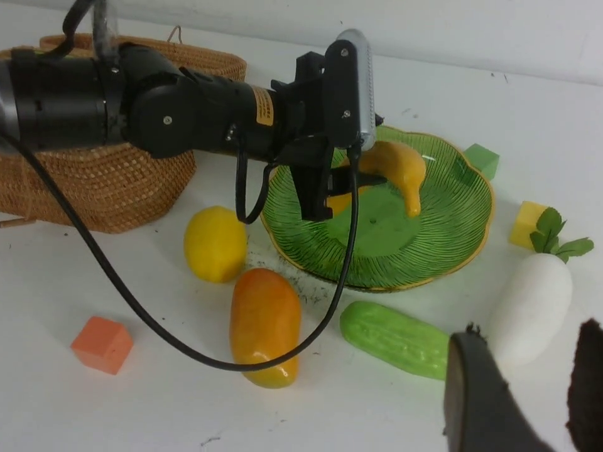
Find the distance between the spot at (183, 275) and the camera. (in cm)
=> The spot at (183, 275) sits about 60.0 cm away.
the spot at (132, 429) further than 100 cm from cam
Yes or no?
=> No.
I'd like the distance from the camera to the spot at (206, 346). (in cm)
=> About 54.0 cm from the camera.
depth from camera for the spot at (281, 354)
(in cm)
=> Depth: 48.5 cm.
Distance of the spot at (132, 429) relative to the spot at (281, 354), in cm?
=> I'd say 14.5 cm.
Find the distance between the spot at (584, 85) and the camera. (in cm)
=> Somewhere near 78.1 cm.
